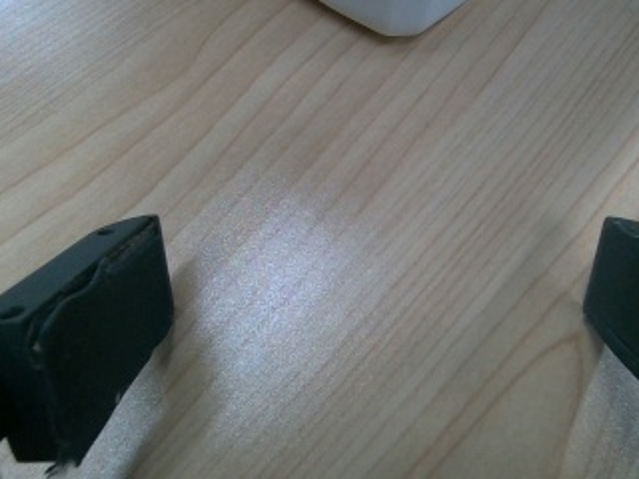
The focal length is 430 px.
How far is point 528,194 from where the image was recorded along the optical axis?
10.9 cm

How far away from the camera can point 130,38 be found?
135 millimetres

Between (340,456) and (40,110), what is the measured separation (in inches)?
4.75

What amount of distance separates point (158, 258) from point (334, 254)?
4.0 cm

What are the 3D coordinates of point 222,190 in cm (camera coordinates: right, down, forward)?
(-2.5, -1.3, 11.3)

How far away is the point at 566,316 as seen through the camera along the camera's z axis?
97 millimetres

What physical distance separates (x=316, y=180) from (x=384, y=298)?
36 millimetres

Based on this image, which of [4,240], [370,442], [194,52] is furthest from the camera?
[194,52]

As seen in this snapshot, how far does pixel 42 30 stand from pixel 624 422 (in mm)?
189

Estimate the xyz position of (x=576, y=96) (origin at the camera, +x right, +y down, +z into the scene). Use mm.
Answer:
(75, -42, 121)

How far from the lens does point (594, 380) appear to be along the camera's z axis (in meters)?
0.091

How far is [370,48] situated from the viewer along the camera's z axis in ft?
0.428

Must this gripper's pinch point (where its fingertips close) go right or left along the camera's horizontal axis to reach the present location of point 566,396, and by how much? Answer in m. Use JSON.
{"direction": "right", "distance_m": 0.035}

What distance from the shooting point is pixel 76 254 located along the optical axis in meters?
0.072

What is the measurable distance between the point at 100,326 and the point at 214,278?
3.7 centimetres

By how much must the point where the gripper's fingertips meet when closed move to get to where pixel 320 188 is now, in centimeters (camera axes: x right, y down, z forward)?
(-1.8, -2.0, 0.1)

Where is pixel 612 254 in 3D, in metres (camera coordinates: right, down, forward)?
(0.056, 0.003, 0.078)

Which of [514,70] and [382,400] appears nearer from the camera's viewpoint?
[382,400]

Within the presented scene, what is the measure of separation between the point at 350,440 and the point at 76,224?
8.4 cm

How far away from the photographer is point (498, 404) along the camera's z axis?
0.297 ft

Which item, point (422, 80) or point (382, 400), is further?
point (422, 80)

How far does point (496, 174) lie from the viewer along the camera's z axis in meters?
0.112

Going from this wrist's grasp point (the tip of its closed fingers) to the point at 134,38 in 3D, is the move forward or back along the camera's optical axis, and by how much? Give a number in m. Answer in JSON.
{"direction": "forward", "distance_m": 0.024}

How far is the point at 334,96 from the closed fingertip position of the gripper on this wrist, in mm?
51

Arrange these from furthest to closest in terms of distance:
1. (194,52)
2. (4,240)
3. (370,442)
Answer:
(194,52)
(4,240)
(370,442)

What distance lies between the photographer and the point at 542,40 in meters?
0.130
